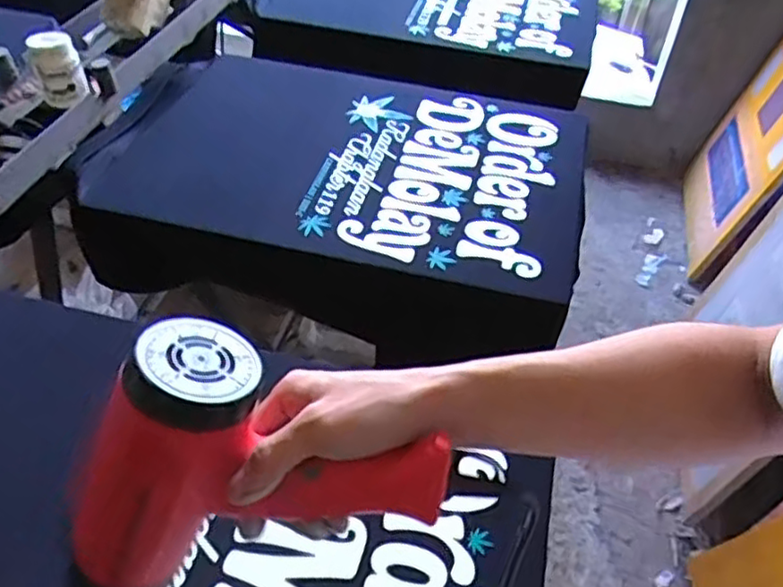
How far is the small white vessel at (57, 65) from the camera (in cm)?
96.9
